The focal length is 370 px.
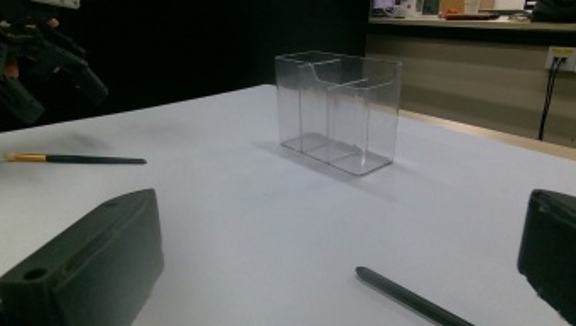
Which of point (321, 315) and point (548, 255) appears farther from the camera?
point (321, 315)

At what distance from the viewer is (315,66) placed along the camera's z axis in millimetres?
381

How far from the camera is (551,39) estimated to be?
3.949 ft

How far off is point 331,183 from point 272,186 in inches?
2.15

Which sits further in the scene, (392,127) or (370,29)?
(370,29)

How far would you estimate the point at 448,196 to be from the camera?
12.01 inches

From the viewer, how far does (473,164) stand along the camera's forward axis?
1.187 ft

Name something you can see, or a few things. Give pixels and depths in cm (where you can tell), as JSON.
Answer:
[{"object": "gold-ended brush", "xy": [75, 157], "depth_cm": 42.0}, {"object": "clear box", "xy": [342, 108]}]

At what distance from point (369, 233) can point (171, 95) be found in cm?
80.0

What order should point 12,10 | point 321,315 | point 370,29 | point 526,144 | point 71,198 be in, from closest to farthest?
point 321,315 → point 71,198 → point 12,10 → point 526,144 → point 370,29

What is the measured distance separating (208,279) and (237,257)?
26 millimetres

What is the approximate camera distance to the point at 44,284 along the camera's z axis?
0.178 feet

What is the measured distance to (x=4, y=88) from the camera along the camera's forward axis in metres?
0.344

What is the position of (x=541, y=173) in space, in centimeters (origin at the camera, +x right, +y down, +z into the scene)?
(24.2, 1.0, 33.8)

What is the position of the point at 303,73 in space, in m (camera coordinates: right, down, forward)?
(0.016, -0.088, 0.364)

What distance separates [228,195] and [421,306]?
19.1 cm

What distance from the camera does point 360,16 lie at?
151.0 cm

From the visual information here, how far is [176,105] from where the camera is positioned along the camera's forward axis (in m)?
0.626
